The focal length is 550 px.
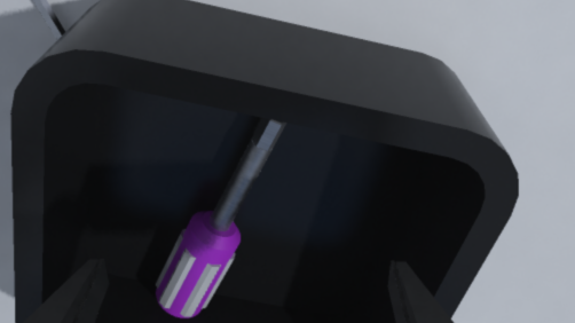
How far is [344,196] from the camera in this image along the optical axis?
0.189 metres

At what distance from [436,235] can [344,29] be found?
65mm

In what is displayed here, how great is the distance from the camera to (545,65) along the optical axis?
16.7cm

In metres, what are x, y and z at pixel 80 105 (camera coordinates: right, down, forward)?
(-0.058, -0.016, 0.152)

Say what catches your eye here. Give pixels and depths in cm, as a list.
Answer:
- screwdriver (213, 235): 17.7 cm
- tray (298, 207): 19.1 cm

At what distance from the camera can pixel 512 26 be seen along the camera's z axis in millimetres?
161

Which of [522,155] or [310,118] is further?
[522,155]

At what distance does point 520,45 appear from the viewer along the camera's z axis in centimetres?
16.4

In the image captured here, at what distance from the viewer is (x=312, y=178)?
185 millimetres

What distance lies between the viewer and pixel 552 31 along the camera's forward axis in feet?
0.530

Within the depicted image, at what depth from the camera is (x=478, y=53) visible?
0.541 ft

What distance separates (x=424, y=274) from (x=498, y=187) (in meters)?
0.040

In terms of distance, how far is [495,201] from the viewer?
0.136 meters

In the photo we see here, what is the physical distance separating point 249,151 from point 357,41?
45 millimetres

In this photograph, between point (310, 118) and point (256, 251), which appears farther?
point (256, 251)

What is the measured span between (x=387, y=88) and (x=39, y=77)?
3.15 inches

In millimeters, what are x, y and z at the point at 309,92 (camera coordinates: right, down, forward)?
(5, -15, 122)
